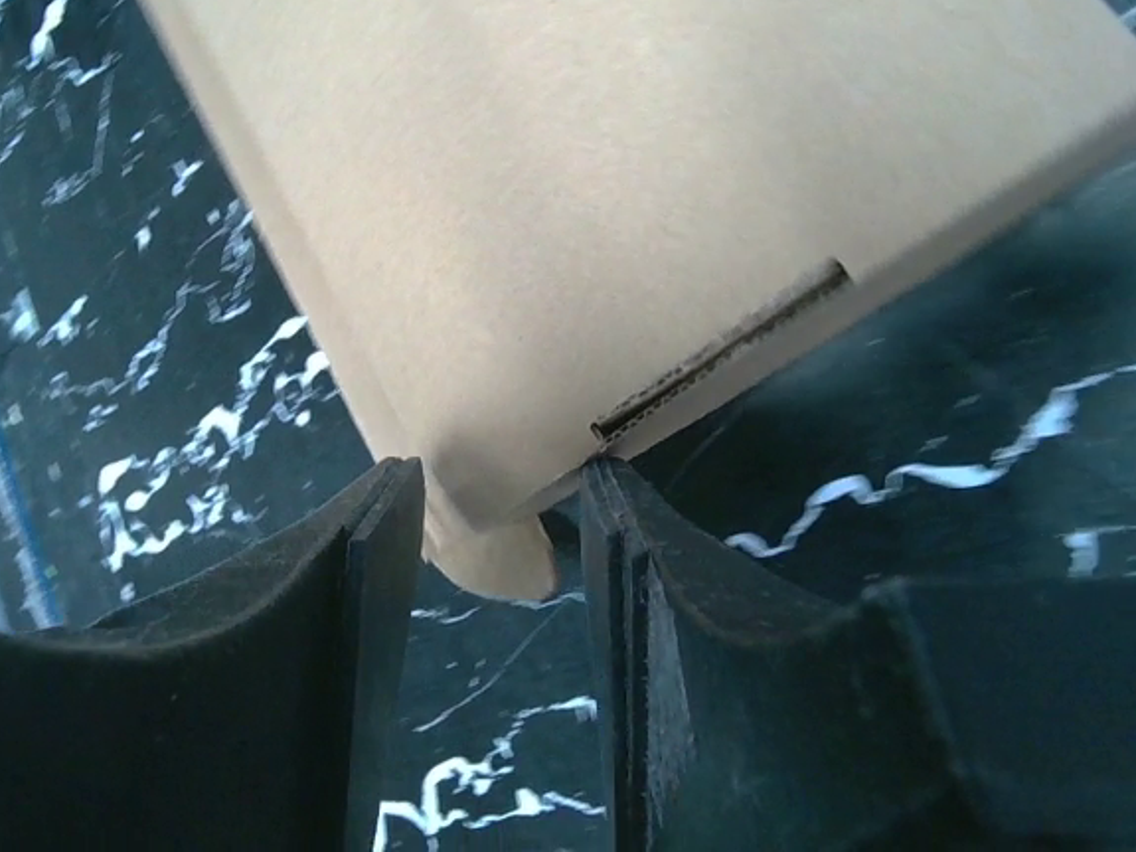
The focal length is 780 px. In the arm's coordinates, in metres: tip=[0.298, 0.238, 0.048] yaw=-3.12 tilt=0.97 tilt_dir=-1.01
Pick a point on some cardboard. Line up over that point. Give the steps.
Cardboard: pixel (573, 161)
Going straight down, the gripper lands at: (554, 456)
Error right in the image ~ 0.005 m
Error up in the image ~ 0.061 m
Image right, in the arm's axes = (cos(yaw), sin(yaw)) = (cos(-3.12), sin(-3.12)) = (-1.000, -0.022)
Image up, in the arm's axes = (-sin(yaw), cos(yaw)) = (0.022, -1.000)
Move = error right * image right + error up * image up = 0.005 * (-1.000, -0.022) + 0.061 * (0.022, -1.000) = (-0.004, -0.061) m
Goal = tip + move = (0.298, 0.238) + (-0.004, -0.061) = (0.294, 0.177) m
Distance to move = sqrt((-0.004)**2 + (-0.061)**2) = 0.061 m
Already lined up (within 0.02 m)? 0.061 >= 0.02, so no
